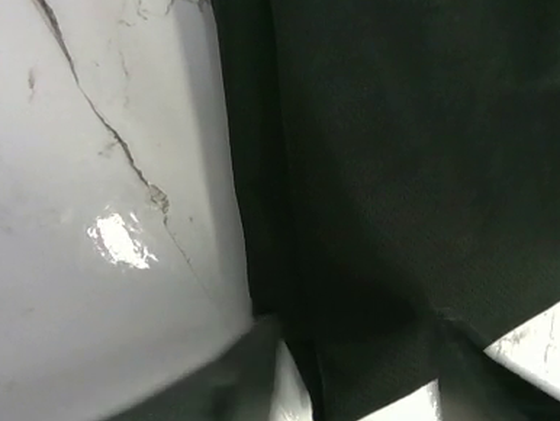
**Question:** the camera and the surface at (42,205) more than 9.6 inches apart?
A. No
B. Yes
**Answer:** A.

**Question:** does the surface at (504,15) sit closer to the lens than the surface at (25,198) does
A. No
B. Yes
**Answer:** A.

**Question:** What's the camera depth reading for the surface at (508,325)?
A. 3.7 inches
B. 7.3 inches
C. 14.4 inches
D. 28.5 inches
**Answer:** B.

